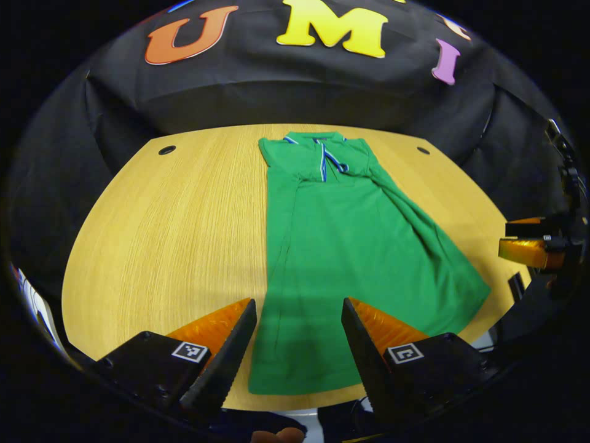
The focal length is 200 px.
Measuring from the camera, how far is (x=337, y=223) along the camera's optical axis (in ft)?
0.88

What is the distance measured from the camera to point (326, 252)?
0.24 metres

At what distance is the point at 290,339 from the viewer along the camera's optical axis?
164 millimetres

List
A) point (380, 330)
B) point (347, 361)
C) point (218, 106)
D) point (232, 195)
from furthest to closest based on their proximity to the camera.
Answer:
1. point (218, 106)
2. point (232, 195)
3. point (347, 361)
4. point (380, 330)

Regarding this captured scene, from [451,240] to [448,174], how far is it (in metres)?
0.34

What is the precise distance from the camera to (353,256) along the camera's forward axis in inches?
9.19

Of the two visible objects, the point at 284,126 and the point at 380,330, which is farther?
the point at 284,126

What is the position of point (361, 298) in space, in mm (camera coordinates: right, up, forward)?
(74, -97, 196)

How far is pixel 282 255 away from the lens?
0.23 metres

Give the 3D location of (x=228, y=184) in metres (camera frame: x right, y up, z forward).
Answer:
(-0.115, 0.072, 0.323)

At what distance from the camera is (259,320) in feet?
0.58

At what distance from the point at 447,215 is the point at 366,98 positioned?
0.47 meters

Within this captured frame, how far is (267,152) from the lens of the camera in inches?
15.29

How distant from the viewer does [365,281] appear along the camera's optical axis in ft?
0.69

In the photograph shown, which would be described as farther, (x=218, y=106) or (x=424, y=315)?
(x=218, y=106)

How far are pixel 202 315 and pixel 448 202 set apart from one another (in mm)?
498

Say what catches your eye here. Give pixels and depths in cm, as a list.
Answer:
- light wooden table (171, 234): 24.5 cm
- green polo shirt (343, 246): 24.2 cm

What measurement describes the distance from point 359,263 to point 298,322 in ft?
0.36
